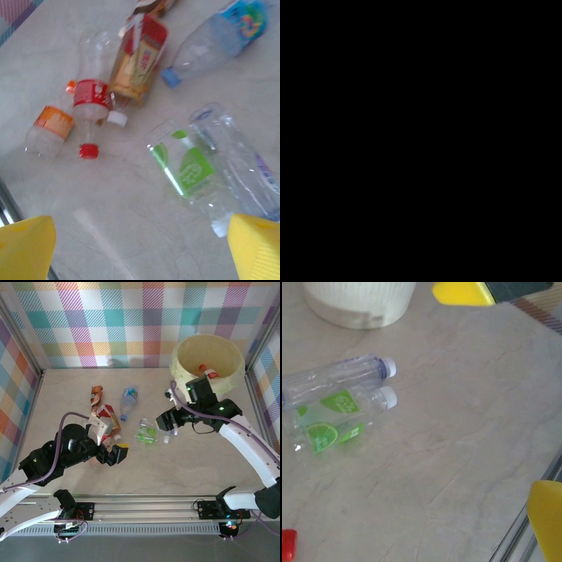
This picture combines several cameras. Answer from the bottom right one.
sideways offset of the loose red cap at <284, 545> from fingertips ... 99 millimeters to the left
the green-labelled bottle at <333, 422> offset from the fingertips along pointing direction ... 233 millimeters
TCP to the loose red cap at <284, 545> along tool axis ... 117 millimeters
